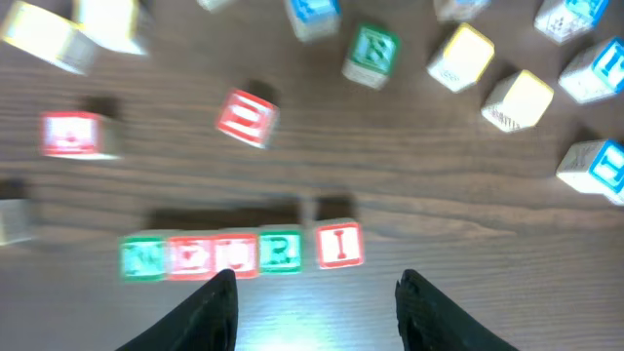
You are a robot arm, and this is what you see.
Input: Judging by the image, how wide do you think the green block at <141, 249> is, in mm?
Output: 29 mm
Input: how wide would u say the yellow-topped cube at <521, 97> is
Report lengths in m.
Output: 0.040 m
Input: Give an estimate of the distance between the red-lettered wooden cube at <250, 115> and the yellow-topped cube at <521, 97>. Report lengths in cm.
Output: 19.8 cm
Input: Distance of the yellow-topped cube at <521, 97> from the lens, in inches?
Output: 9.1 in
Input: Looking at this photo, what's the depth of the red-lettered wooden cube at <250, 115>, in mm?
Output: 218 mm
